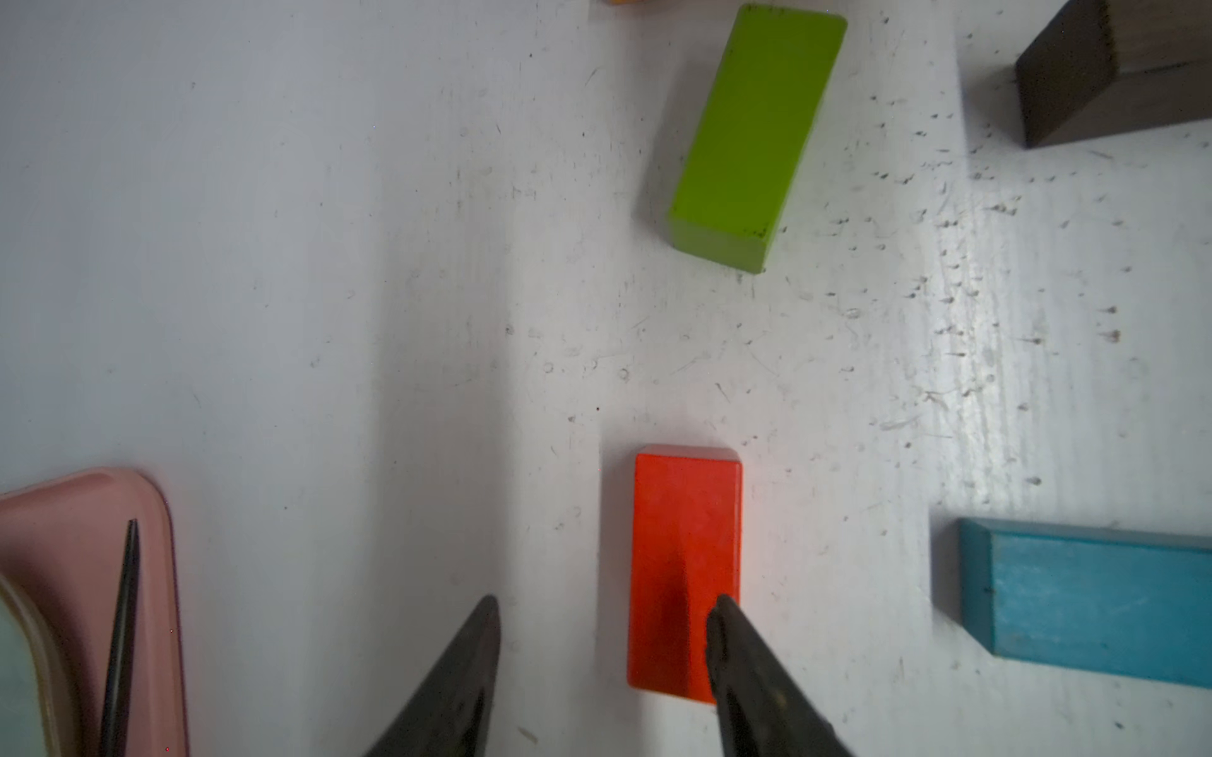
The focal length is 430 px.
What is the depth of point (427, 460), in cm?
17.0
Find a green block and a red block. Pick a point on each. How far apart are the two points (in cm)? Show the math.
Green block: at (772, 77), depth ≈ 11.9 cm
Red block: at (688, 479), depth ≈ 11.6 cm
Gap in the image plane ≈ 10.7 cm
Depth gap = 11.9 - 11.6 = 0.3 cm
Straight-line distance = √(gap in the image plane² + depth gap²) = √(10.7² + 0.3²) = 10.7 cm
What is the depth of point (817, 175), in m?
0.140
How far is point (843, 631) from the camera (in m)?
0.129
